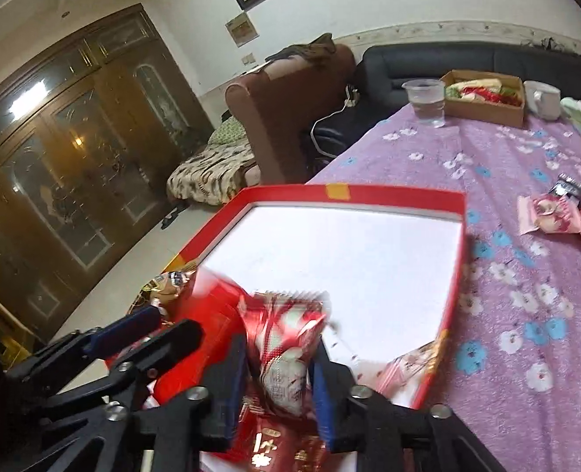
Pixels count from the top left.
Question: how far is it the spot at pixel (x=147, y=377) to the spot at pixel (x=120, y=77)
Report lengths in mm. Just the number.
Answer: 3307

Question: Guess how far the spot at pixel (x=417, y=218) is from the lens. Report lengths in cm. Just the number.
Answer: 22.5

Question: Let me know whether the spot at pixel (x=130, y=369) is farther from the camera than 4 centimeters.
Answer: yes

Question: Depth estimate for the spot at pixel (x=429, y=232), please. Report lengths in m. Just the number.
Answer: 0.208

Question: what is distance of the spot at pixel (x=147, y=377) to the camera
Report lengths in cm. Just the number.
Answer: 9.4

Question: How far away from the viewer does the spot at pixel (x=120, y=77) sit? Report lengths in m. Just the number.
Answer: 2.166

